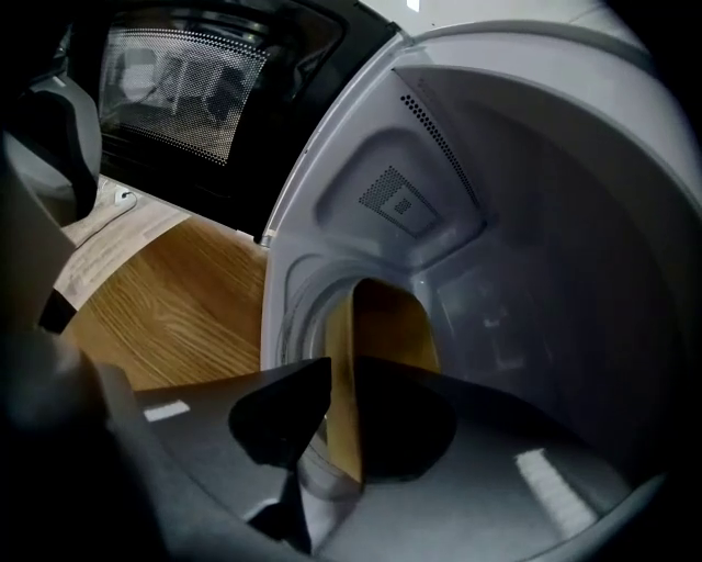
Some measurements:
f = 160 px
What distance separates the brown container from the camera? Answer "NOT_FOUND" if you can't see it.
approximately 14.9cm

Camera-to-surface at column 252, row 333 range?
approximately 15.1cm

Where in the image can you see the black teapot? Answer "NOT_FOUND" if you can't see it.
NOT_FOUND

